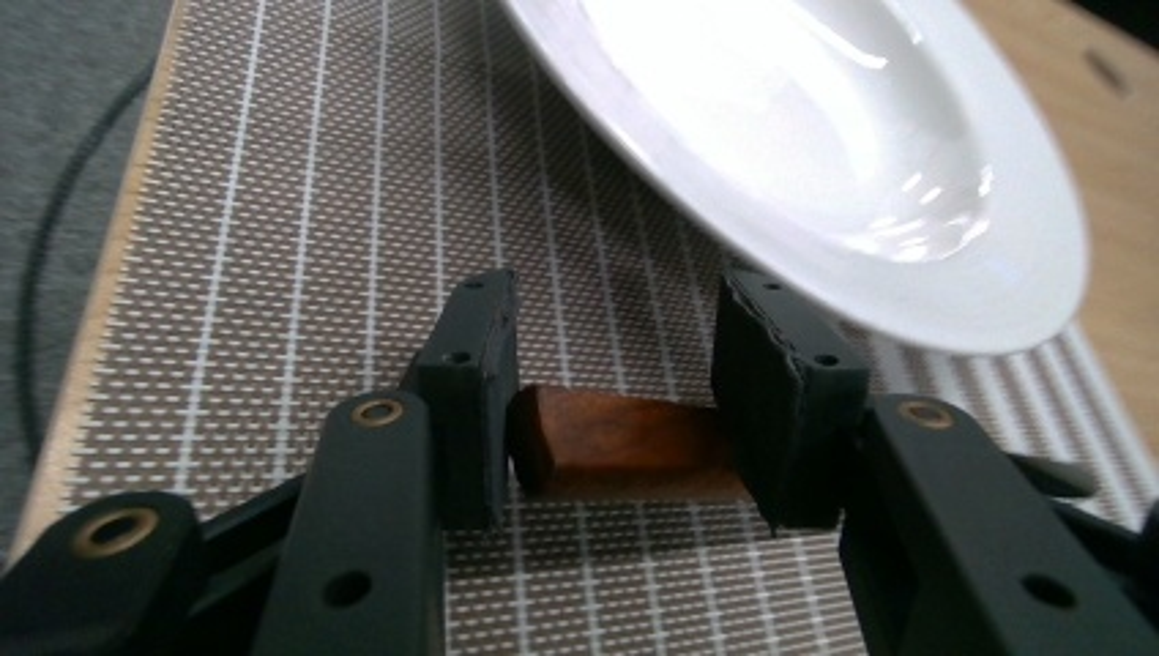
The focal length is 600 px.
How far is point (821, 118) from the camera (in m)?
0.20
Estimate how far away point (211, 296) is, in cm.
9.8
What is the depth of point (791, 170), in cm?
18.0
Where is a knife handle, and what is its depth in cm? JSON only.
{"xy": [621, 441], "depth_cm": 8.9}
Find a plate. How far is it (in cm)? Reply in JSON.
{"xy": [821, 151], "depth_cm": 19.2}
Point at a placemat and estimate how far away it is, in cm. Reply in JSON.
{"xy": [271, 247], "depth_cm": 10.6}
